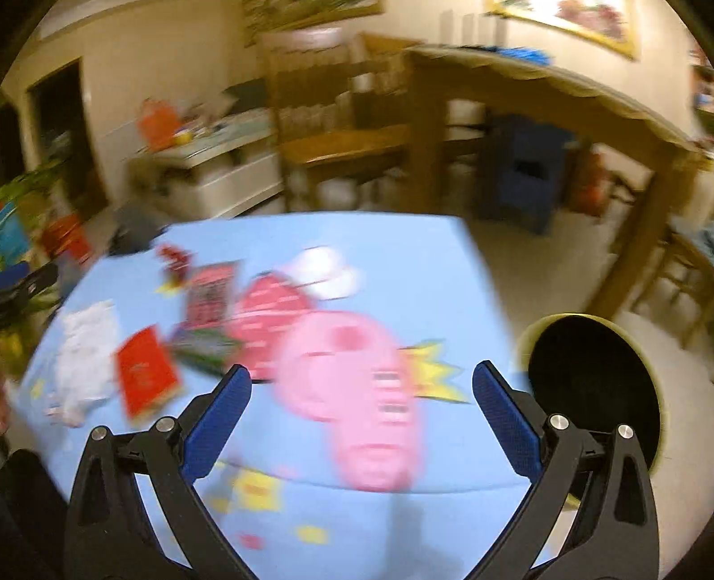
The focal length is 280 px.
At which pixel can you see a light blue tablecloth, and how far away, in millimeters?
(424, 277), 274 millimeters

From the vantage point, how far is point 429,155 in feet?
2.288

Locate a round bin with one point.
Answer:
(594, 384)

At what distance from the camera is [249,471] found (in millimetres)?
138

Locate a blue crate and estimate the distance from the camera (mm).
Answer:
[518,174], 1059 mm

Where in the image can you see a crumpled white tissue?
[86,353]

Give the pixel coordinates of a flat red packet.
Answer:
(146, 375)

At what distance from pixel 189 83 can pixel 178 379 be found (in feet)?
12.501

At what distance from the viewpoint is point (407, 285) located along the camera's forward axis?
0.267 m

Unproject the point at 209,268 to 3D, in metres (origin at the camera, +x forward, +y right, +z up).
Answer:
(0.254, -0.151, 0.022)

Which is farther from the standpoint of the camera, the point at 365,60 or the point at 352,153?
the point at 365,60

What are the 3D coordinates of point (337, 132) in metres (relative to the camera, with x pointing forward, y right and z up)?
(0.981, -0.082, 0.635)

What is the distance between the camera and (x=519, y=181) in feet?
3.527

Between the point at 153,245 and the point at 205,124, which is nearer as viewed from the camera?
the point at 153,245

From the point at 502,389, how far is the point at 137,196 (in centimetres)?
324.2

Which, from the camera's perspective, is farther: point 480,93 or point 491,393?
point 480,93

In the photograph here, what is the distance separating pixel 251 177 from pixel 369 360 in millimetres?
1427

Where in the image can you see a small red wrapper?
(175, 261)

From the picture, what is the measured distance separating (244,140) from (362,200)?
709mm

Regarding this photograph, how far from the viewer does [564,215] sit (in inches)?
54.80

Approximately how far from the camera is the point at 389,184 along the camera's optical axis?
1.550 meters

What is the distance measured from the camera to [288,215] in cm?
36.9

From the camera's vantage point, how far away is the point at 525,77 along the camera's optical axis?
399 mm
